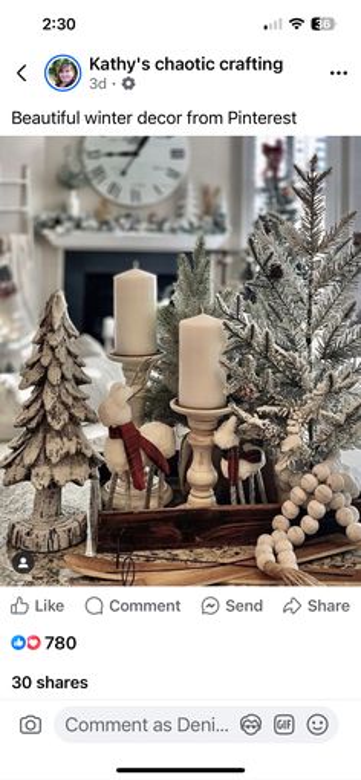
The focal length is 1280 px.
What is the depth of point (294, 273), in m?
2.050
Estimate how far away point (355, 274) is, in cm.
200.8
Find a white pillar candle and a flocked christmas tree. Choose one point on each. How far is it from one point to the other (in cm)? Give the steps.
White pillar candle: at (201, 363), depth ≈ 201.7 cm
Flocked christmas tree: at (169, 328), depth ≈ 222.7 cm
Gap in the image plane ≈ 8.4 cm
Depth gap = 222.7 − 201.7 = 21.0 cm
Distance = √(gap in the image plane² + depth gap²) = √(8.4² + 21.0²) = 22.6 cm
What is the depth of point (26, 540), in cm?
204.0
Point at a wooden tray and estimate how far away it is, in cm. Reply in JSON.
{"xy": [182, 528], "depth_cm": 203.7}
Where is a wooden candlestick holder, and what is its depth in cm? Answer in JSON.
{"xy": [201, 453], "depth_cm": 207.9}
